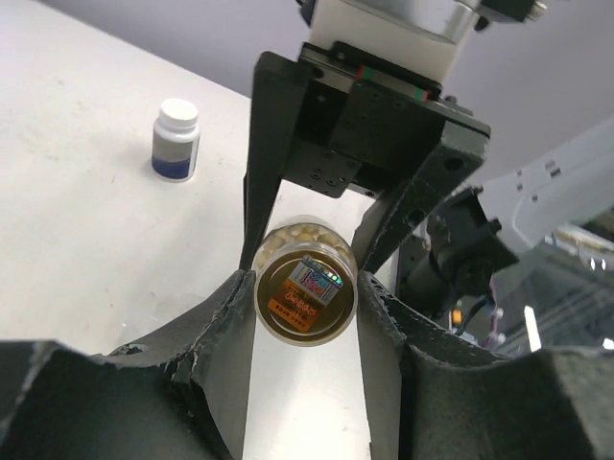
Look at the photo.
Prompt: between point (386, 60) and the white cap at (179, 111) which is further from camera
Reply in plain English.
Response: the white cap at (179, 111)

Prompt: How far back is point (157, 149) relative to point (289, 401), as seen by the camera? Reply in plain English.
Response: Around 8.9 cm deeper.

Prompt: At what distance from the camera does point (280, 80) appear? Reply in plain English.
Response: Its depth is about 14.4 cm.

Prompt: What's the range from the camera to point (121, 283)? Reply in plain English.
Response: It's 34.8 cm away.

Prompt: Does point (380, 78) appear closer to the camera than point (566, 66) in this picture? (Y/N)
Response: Y

